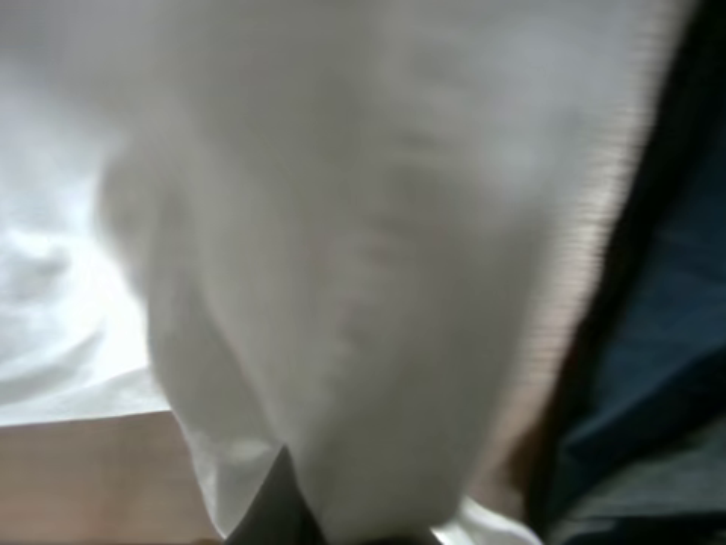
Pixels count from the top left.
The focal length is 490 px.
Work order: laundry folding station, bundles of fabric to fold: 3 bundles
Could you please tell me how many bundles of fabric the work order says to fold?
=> The work order says to fold 3 bundles of fabric.
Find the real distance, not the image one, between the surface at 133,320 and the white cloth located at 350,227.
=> 97 mm
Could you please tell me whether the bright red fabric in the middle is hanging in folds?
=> Yes, but it's white, not red.
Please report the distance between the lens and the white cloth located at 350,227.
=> 151 mm
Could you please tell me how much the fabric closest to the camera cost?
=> I'm sorry, but I can't tell its price from a photo.
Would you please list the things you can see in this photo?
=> I can see white fabric, dark blue and grey fabric on the right, a brownish surface, and dark gripper tips at the bottom edge.
